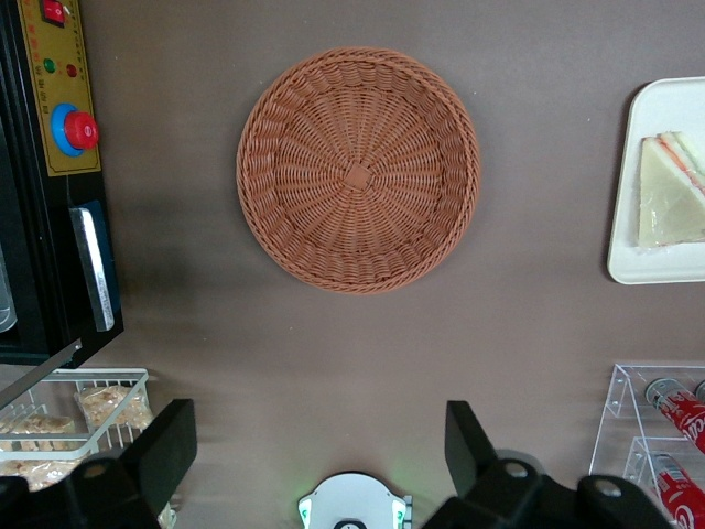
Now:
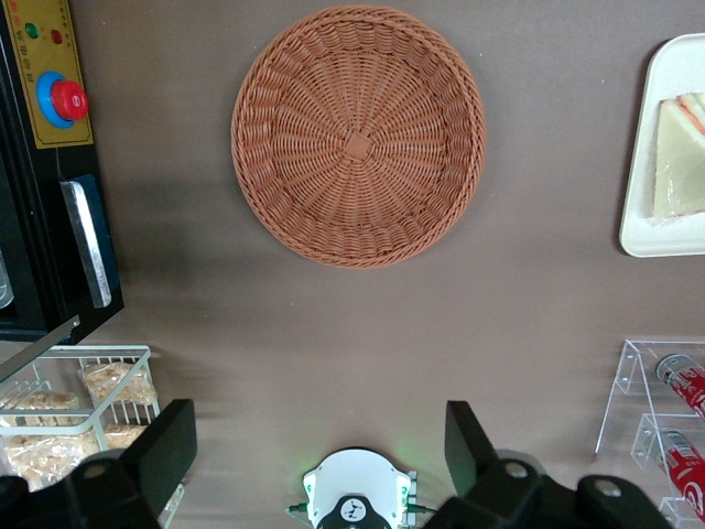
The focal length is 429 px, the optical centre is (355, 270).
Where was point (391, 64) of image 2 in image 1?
[391, 100]
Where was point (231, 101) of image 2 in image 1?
[237, 133]
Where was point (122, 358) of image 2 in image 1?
[120, 381]
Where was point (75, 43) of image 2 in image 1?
[88, 76]
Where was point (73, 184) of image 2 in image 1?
[81, 210]
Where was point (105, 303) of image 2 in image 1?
[107, 327]
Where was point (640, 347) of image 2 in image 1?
[629, 371]
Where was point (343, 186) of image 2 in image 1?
[343, 214]
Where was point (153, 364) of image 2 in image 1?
[151, 387]
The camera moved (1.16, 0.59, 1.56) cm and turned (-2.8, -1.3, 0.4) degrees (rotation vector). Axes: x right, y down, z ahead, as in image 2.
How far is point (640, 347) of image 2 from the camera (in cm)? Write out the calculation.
Same point in image 1: (629, 371)
Lens distortion: small
With the camera's turn undone = (629, 371) rotated by (2.8, 1.3, -0.4) degrees = (641, 348)
Shift in x = 641 - 640 = 1 px, too small to triangulate
Estimated depth: about 63.3 cm
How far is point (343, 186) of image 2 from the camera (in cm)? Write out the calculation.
Same point in image 1: (343, 214)
Lens distortion: small
With the camera's turn undone = (343, 214) rotated by (2.8, 1.3, -0.4) degrees = (352, 193)
Shift in x = 352 - 343 = 9 px, too small to triangulate
Estimated depth: about 55.0 cm
